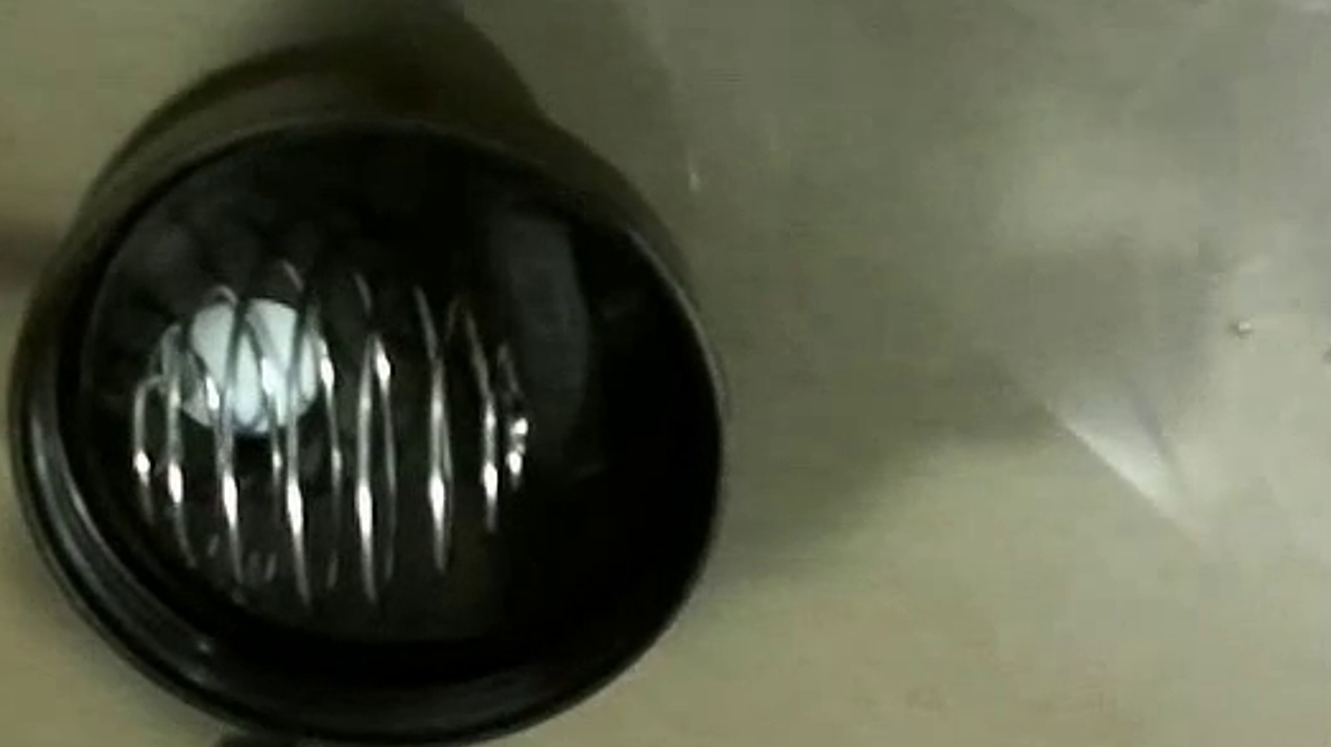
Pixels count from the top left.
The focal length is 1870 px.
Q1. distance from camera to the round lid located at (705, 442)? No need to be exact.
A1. 24 cm

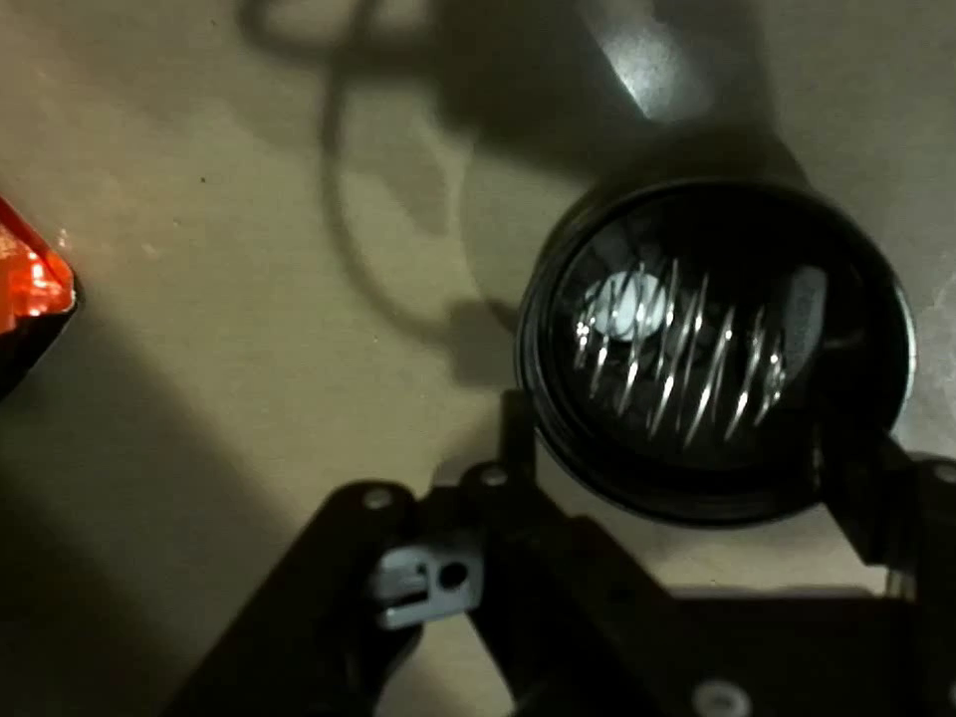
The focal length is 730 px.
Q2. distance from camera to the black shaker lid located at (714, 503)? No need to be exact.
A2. 20 cm

